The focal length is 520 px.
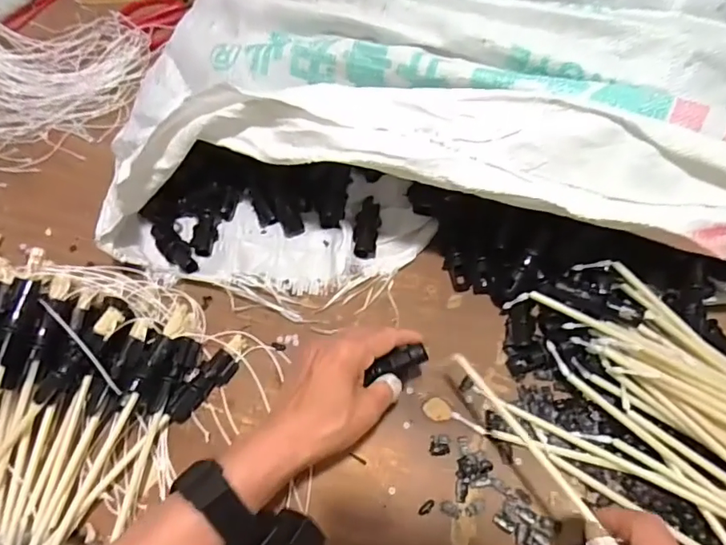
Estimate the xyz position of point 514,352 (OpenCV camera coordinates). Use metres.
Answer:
(0.127, 0.067, 0.434)

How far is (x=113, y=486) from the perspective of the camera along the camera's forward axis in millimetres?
396

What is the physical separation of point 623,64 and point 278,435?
1.195 feet

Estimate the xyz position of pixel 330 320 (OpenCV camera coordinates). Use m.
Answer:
(-0.029, 0.043, 0.465)

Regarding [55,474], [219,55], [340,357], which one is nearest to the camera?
[340,357]

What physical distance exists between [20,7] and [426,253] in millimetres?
633

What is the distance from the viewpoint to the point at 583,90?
1.240 ft

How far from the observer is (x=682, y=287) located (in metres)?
0.417

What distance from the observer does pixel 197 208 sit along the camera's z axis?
0.508 metres

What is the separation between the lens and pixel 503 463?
40.0cm

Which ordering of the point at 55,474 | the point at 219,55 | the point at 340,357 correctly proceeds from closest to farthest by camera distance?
the point at 340,357 → the point at 55,474 → the point at 219,55

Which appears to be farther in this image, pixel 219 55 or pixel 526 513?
pixel 219 55

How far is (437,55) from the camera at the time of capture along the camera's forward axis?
0.407 m

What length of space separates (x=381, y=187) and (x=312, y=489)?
282mm

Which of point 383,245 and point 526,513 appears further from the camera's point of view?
point 383,245

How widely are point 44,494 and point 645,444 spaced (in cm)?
45.2

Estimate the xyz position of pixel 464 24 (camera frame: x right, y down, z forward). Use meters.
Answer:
(0.079, -0.193, 0.402)

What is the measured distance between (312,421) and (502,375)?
0.602ft

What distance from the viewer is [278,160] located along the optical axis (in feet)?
1.334

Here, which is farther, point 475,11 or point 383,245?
point 383,245

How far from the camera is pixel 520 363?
43.5cm

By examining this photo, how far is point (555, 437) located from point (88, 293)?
1.306ft

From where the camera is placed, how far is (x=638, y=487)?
0.384m
